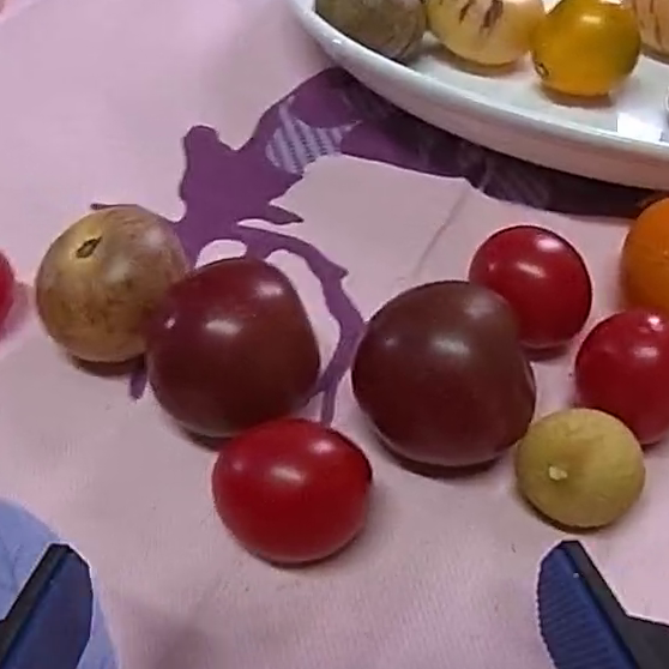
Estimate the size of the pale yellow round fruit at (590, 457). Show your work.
Actual size ≈ 2.6 cm
Endpoints: (535, 513), (624, 424)
Size in the image = √((624 - 535)² + (513 - 424)²) = 126 px
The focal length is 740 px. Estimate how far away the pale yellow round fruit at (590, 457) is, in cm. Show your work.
Distance = focal length · actual size / size in the image = 740 · 2.6 / 126 = 15.3 cm
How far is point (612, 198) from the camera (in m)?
0.218
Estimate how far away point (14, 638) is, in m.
0.088
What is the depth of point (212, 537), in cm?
15.7
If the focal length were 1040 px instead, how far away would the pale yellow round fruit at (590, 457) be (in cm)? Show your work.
Distance = focal length · actual size / size in the image = 1040 · 2.6 / 126 = 21.5 cm
